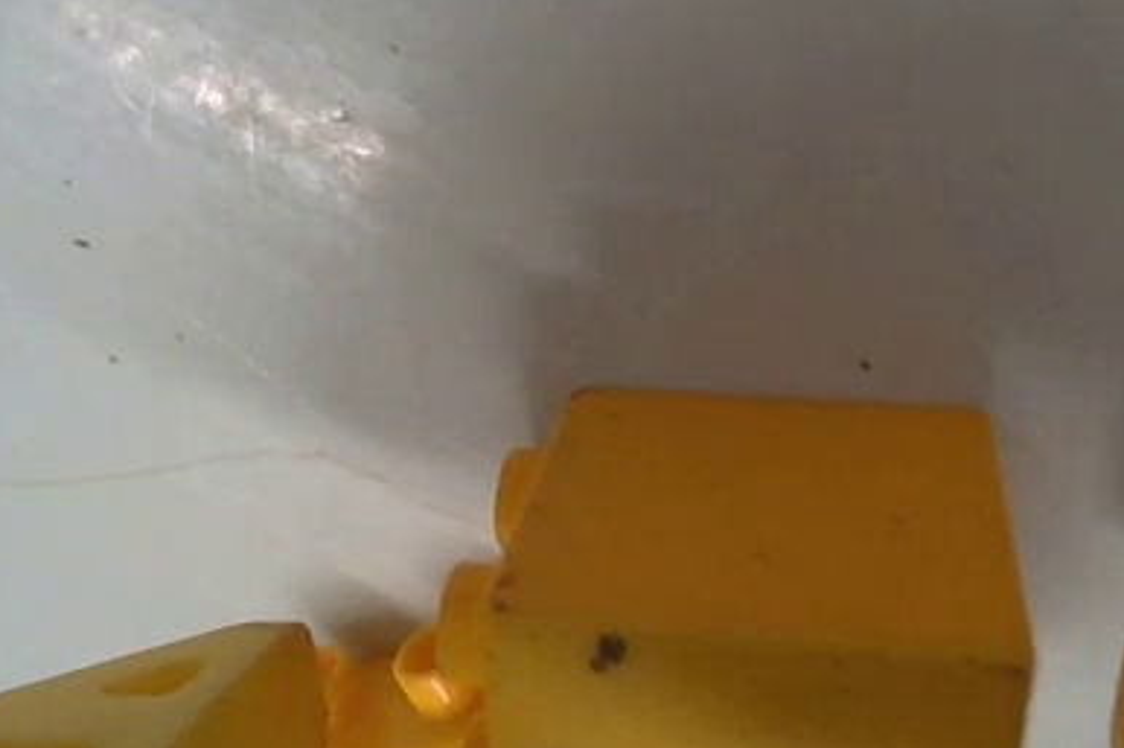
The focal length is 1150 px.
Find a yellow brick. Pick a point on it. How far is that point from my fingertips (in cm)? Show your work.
Where the fingertips would meet: pixel (721, 682), depth ~ 9.4 cm
Yellow brick: pixel (758, 638), depth ~ 7.6 cm
Forward = object depth - fingertip depth = 7.6 - 9.4 = -1.8 cm
Right of the fingertips ~ 0.2 cm
Down from the fingertips ~ -0.9 cm
Straight-line distance = sqrt(forward**2 + right**2 + down**2) = sqrt((-1.8)**2 + 0.2**2 + (-0.9)**2) = 2.0 cm
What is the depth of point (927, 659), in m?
0.07
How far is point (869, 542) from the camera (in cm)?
8.6
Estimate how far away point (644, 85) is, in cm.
9.4
